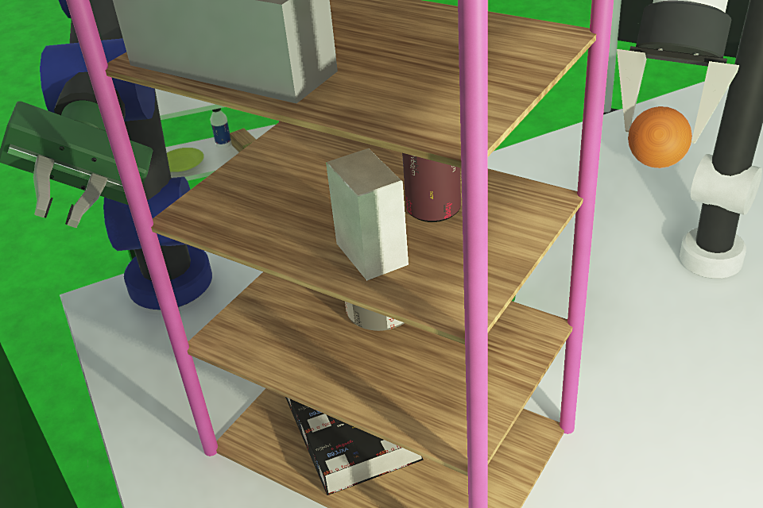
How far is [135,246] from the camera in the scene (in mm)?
1248

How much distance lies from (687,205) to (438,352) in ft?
2.159

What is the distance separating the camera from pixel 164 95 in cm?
293.5

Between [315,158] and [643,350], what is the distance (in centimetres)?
52.1

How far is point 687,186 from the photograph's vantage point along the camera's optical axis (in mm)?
1445

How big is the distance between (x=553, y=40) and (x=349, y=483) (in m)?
0.552

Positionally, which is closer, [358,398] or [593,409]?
[358,398]

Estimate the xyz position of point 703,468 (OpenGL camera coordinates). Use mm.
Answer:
(368, -245, -1006)

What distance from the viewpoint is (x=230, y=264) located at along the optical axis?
4.496ft

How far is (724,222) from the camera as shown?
3.995 ft

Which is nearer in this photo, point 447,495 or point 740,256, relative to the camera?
point 447,495

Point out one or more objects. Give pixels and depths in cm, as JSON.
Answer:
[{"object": "box", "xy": [368, 213], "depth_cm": 73.5}]

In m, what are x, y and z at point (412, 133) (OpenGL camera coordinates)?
(0.022, 0.087, -0.639)

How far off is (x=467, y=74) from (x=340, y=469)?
57.5 cm

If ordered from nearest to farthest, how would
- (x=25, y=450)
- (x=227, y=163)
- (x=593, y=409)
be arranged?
(x=227, y=163)
(x=593, y=409)
(x=25, y=450)

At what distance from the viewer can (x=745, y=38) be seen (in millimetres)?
1102

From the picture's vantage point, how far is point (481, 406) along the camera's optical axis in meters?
0.738

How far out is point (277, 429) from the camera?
1.092 meters
